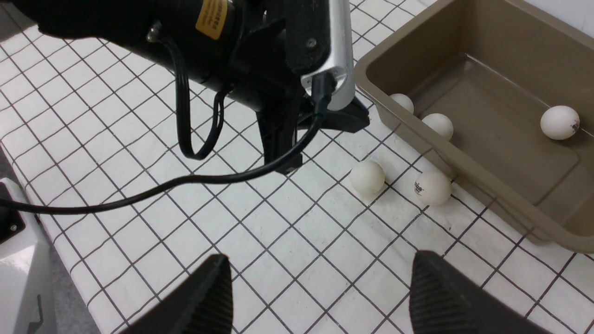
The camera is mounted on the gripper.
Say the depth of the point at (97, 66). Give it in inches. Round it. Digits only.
21
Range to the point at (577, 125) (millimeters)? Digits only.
428
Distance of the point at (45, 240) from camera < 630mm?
Yes.
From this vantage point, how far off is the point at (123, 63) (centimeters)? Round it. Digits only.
53
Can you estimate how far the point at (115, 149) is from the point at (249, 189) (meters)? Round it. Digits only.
0.16
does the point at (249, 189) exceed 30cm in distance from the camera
Yes.
